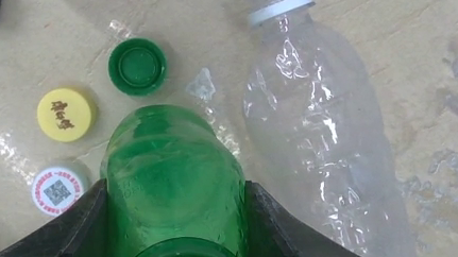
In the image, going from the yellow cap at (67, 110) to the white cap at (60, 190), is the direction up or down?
Down
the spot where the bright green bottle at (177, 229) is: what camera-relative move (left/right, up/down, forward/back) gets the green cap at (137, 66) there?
Right 0.024 metres, down 0.062 metres, back 0.116 metres
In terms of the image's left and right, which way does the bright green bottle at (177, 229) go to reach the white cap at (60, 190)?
Left
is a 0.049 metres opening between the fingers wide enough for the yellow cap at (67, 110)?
Yes
